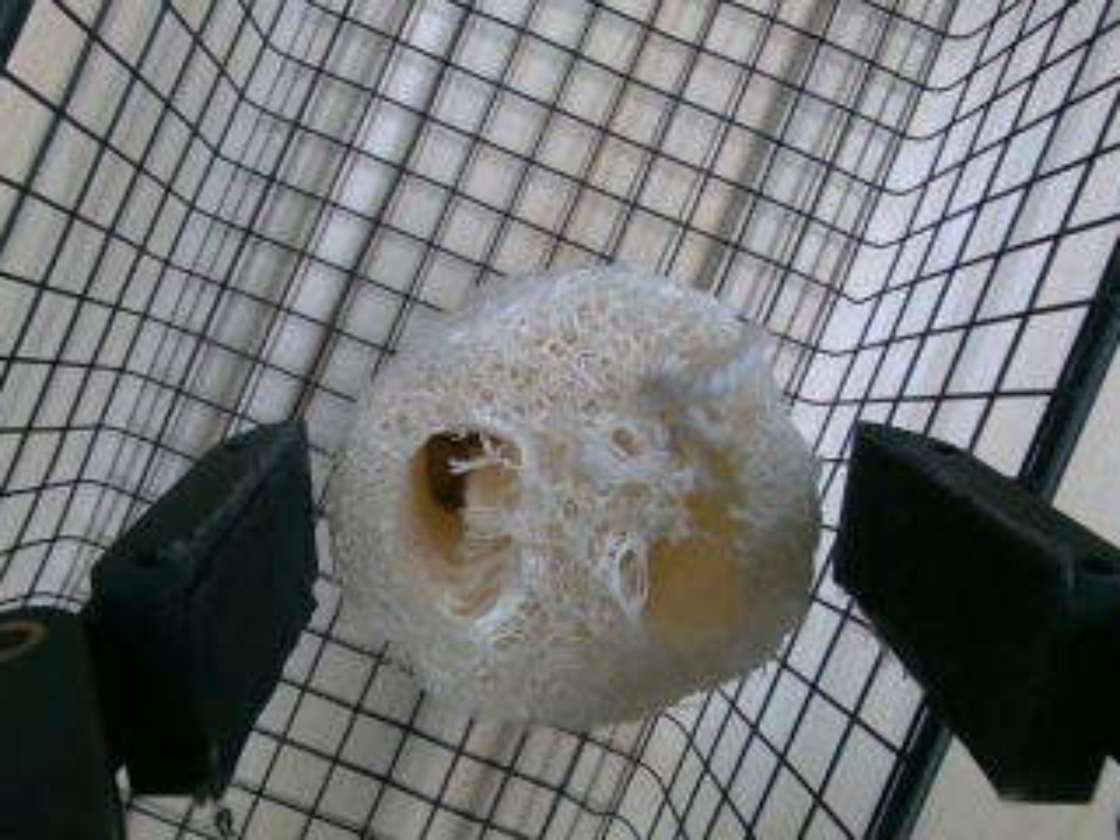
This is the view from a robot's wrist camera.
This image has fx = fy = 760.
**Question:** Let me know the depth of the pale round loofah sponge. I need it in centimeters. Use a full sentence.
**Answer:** Seen from the camera, the pale round loofah sponge lies at a depth of 9.2 cm.

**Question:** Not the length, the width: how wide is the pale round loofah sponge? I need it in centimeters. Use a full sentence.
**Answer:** The real-world width of the pale round loofah sponge is close to 5.6 cm.

